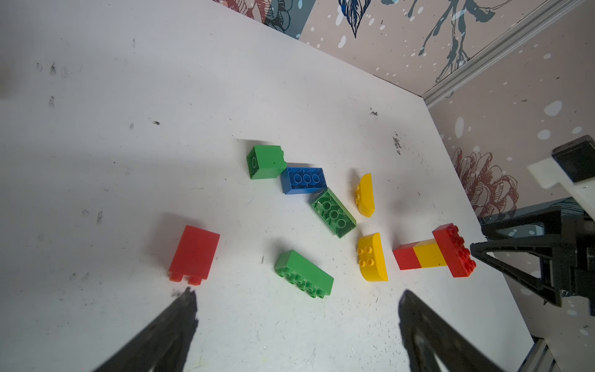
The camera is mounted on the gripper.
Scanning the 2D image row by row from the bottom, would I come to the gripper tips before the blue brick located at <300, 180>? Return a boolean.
True.
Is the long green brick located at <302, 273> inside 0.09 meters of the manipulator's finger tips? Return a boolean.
false
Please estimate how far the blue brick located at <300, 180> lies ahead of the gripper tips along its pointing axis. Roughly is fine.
Looking down the gripper's axis, the fingertips are behind the blue brick located at <300, 180> by 8 inches.
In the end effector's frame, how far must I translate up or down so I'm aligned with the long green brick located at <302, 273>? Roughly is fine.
The up/down offset of the long green brick located at <302, 273> from the tool axis, in the gripper's frame, is 4 inches down.
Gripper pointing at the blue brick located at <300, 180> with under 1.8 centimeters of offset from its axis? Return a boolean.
false
